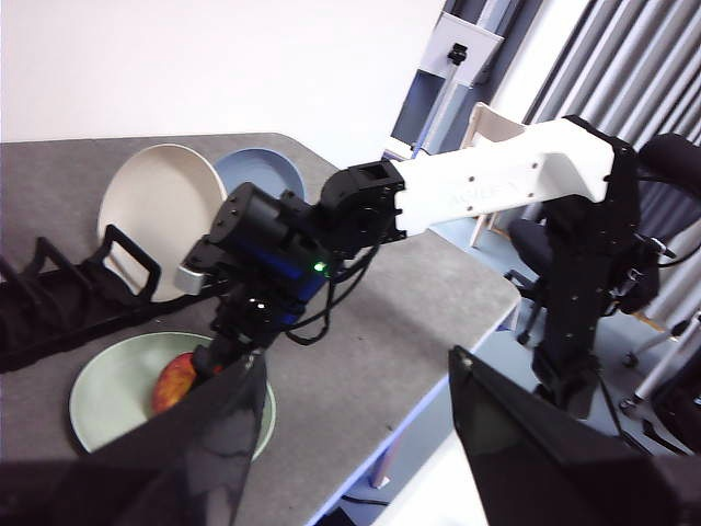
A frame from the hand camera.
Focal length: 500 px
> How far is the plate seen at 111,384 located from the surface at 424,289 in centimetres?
58.8
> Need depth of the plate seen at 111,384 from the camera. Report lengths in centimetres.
52.2
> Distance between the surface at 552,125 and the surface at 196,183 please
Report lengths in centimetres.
42.3
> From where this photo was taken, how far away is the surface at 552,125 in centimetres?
47.0
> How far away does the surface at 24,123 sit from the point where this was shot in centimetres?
84.4
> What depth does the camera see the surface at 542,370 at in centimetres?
68.8
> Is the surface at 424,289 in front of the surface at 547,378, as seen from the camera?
No.
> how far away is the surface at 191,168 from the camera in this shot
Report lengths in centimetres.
63.5
